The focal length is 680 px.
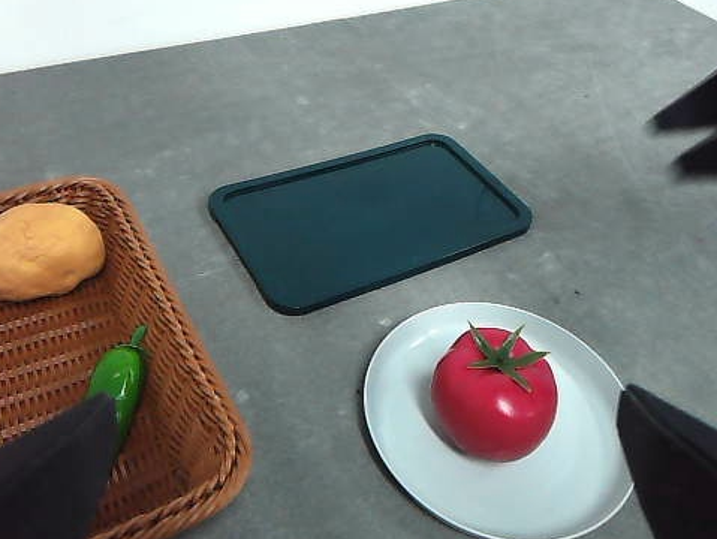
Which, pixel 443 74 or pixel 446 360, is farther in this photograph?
pixel 443 74

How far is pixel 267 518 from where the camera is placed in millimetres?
412

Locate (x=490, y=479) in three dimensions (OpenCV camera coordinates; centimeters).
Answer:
(8.4, 13.4, 43.9)

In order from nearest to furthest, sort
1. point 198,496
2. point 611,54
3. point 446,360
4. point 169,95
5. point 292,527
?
point 198,496 → point 292,527 → point 446,360 → point 169,95 → point 611,54

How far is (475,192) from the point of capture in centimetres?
65.2

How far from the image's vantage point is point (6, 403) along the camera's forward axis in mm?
439

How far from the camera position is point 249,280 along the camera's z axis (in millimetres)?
547

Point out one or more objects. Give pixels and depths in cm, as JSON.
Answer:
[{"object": "tomato", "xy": [494, 396], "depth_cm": 41.3}, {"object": "dark green flat tray", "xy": [367, 219], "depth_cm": 60.9}, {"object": "green pepper", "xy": [117, 376], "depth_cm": 42.1}, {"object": "orange-yellow fruit", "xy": [27, 252], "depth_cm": 45.5}, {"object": "brown wicker basket", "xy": [202, 402], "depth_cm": 39.5}]

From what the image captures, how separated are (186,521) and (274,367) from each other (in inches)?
6.15

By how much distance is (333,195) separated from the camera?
2.063 feet

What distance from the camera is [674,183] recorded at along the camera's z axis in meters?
0.700

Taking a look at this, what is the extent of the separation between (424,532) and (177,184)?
0.377 metres

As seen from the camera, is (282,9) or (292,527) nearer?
(292,527)

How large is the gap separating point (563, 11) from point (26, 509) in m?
1.042

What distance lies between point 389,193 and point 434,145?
0.321 feet

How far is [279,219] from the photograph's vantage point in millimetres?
597

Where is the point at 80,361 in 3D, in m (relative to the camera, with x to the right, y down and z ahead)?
(-0.188, 0.062, 0.467)

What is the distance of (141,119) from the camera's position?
27.38 inches
